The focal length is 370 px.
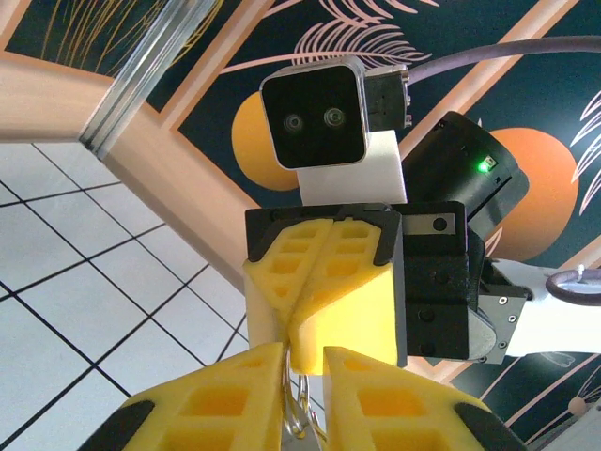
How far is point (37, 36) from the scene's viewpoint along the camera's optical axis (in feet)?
1.46

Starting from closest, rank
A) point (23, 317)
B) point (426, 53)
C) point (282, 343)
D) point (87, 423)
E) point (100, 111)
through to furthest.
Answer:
point (282, 343), point (87, 423), point (23, 317), point (426, 53), point (100, 111)

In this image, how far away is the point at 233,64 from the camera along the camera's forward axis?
63.3 cm

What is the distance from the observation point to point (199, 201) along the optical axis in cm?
70.0

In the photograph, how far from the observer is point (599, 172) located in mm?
593

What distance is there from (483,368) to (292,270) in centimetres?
71.1

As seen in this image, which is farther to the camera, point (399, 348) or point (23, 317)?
point (23, 317)

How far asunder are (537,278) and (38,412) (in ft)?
1.31

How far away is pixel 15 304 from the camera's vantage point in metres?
0.34

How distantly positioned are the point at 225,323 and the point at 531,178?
0.55 metres

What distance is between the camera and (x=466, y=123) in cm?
22.1

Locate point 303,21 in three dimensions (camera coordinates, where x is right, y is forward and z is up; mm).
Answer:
(8, 602, 337)

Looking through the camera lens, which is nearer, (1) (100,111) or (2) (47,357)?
(2) (47,357)

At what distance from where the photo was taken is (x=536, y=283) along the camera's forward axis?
0.27 metres

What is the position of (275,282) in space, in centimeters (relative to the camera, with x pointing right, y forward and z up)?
(-0.7, 11.3, -1.7)

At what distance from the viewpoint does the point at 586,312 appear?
0.26m

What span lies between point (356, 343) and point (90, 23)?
578 millimetres
